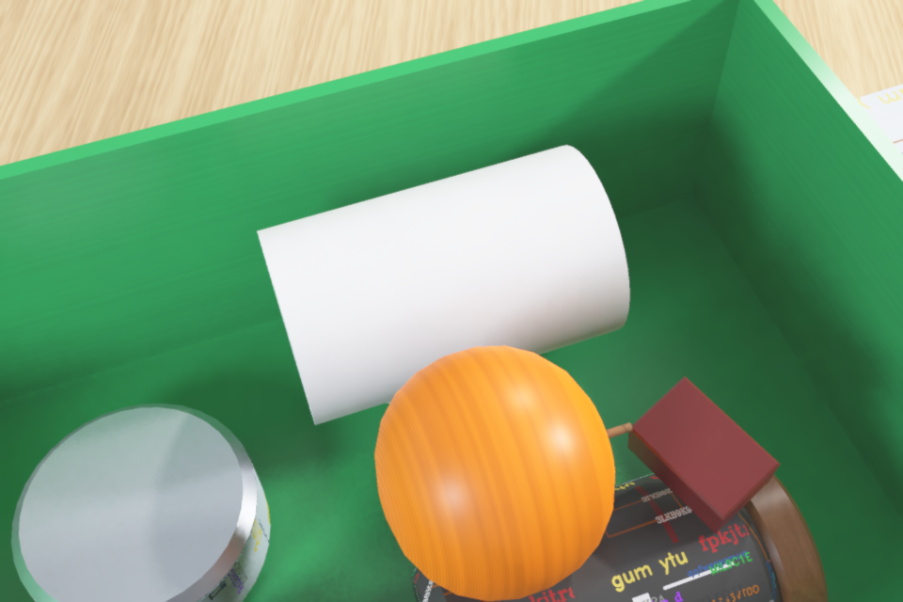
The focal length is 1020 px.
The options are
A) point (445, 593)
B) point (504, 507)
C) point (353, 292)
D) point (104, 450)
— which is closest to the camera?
point (504, 507)

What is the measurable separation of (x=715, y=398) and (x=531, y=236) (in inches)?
5.04

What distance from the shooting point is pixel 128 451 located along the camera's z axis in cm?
36.6

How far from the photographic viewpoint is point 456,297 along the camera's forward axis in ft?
1.072

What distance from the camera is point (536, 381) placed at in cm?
26.8

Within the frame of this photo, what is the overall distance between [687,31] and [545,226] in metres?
0.111

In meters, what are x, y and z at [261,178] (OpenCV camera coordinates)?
(-0.069, -0.045, 0.372)

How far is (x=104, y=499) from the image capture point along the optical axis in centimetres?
35.6

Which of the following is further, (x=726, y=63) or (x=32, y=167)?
(x=726, y=63)

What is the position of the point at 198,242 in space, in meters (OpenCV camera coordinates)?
(-0.096, -0.022, 0.387)

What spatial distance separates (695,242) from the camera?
45.8 centimetres

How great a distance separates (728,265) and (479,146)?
0.130m

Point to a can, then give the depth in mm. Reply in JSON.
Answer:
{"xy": [143, 512], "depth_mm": 352}

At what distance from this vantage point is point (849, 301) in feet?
1.214

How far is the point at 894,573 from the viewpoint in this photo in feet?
1.205

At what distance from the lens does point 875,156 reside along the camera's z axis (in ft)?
1.085

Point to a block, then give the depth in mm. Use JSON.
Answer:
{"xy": [701, 454], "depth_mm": 293}

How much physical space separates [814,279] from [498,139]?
0.132m

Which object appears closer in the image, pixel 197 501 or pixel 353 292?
pixel 353 292
